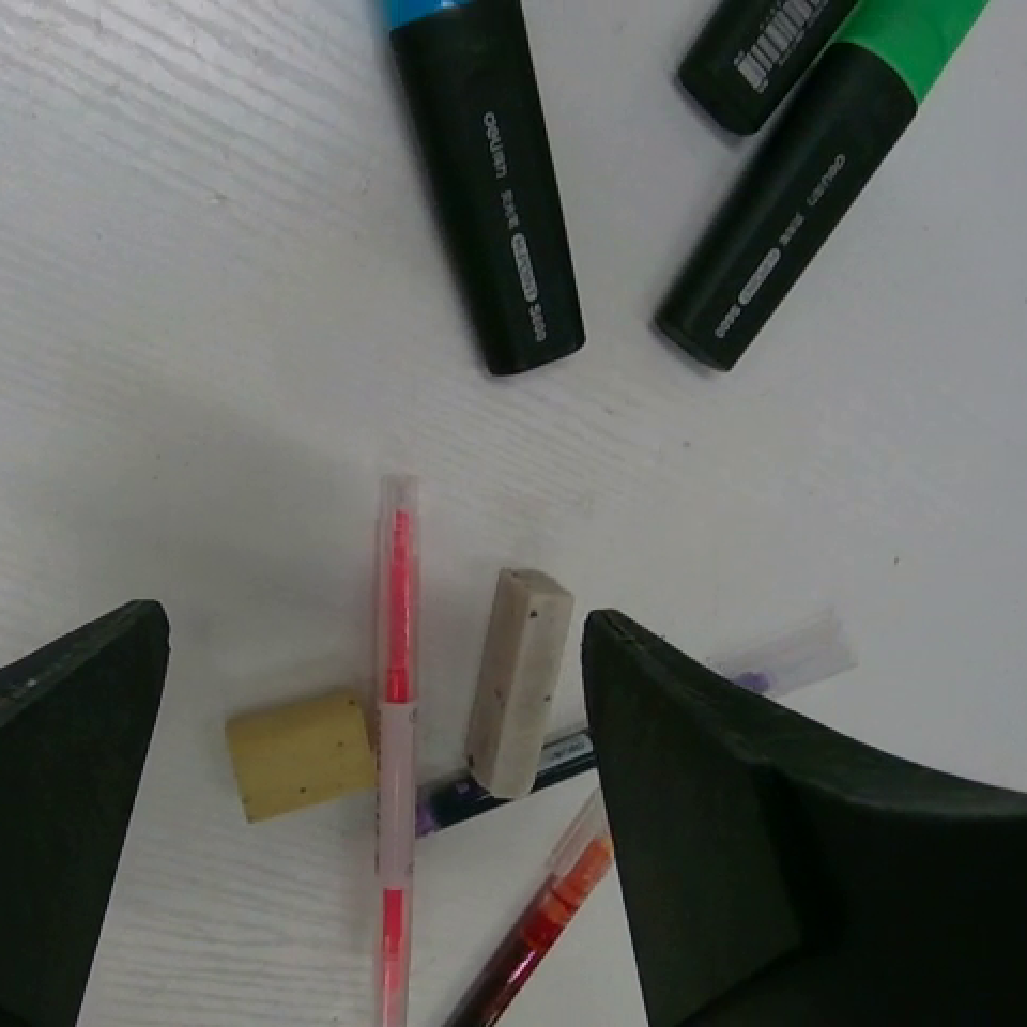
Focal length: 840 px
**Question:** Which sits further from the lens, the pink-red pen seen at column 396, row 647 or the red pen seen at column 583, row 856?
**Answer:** the red pen

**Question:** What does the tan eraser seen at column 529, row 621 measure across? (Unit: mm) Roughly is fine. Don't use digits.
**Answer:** nineteen millimetres

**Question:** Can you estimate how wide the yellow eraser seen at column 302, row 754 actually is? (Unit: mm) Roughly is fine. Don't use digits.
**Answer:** thirty-one millimetres

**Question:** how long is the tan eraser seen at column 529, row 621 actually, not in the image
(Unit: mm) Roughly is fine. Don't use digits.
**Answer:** fifty-six millimetres

